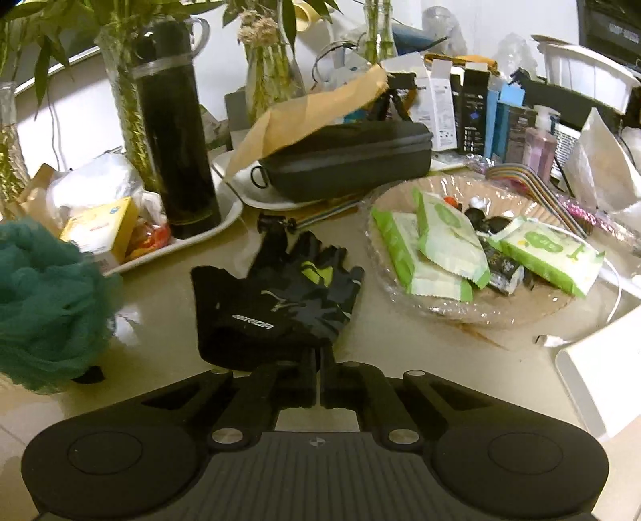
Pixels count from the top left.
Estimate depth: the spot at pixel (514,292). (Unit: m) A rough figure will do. approximately 0.21 m
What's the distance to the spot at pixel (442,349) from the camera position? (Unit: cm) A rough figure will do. approximately 18 cm
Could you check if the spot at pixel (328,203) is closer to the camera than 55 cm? yes
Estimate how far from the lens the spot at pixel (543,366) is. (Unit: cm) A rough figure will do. approximately 16 cm
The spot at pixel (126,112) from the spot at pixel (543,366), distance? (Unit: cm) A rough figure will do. approximately 54 cm
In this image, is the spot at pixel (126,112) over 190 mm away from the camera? yes
